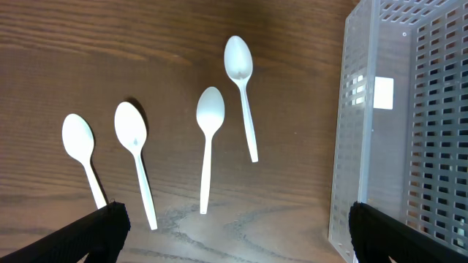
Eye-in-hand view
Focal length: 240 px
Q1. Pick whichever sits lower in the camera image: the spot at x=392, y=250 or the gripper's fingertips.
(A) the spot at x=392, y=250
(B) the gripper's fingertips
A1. A

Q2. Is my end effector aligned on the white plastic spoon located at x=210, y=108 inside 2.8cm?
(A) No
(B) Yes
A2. A

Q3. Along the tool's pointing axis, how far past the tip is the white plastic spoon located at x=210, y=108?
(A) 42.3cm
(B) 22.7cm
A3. B

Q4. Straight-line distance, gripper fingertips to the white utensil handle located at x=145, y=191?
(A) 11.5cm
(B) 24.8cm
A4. B

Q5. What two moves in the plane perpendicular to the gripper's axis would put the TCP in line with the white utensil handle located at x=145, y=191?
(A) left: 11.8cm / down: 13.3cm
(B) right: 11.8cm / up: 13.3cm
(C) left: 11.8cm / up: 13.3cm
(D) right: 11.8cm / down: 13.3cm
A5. A

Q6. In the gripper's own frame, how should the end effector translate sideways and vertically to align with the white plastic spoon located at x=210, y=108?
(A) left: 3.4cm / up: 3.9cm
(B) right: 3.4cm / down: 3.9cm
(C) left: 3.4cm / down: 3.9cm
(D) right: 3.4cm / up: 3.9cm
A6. C

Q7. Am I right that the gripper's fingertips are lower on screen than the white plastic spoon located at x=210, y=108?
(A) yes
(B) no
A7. A

